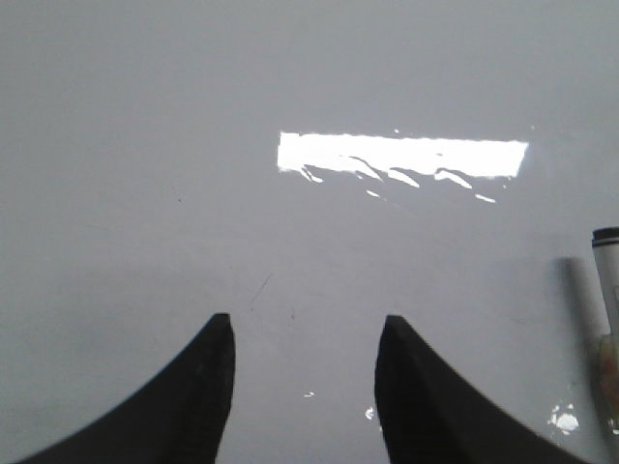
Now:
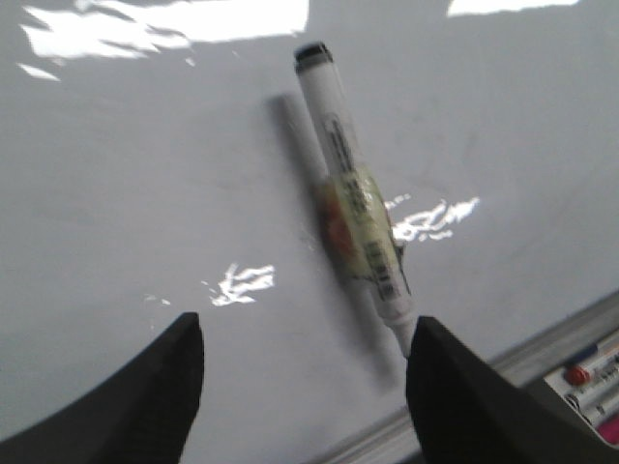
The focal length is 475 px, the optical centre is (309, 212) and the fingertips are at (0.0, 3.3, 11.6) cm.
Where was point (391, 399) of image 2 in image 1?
out of view
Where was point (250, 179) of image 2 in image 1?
[537, 320]
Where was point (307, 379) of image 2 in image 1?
out of view
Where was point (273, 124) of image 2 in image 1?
[560, 280]
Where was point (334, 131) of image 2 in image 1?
out of view
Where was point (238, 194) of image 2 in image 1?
[525, 330]
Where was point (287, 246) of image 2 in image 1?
[560, 386]
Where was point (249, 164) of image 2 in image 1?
[537, 308]
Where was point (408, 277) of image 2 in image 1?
out of view
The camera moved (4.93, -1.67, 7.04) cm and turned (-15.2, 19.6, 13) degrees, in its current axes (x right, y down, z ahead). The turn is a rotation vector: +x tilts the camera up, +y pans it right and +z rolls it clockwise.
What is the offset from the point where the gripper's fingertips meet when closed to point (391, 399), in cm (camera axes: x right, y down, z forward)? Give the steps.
Match in image 1: out of view, so can't triangulate
Estimated depth: about 20.3 cm
Right of the camera = (x - centre x) * depth / focal length = (391 - 309) * 20.3 / 475 = 3.5 cm
Down from the camera = (y - centre y) * depth / focal length = (399 - 212) * 20.3 / 475 = 8.0 cm
Offset = (right, down, depth) - fingertips = (3.5, 8.0, 20.3) - (0.0, 3.3, 11.6) = (3.5, 4.7, 8.7) cm
Would closing now pinch that exact spot? no
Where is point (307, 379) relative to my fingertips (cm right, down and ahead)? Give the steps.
Match in image 1: out of view, so can't triangulate
Estimated depth: about 19.0 cm
Right of the camera = (x - centre x) * depth / focal length = (307 - 309) * 19.0 / 475 = -0.1 cm
Down from the camera = (y - centre y) * depth / focal length = (379 - 212) * 19.0 / 475 = 6.7 cm
Offset = (right, down, depth) - fingertips = (-0.1, 6.7, 19.0) - (0.0, 3.3, 11.6) = (-0.1, 3.4, 7.4) cm
Would closing now pinch that exact spot? no
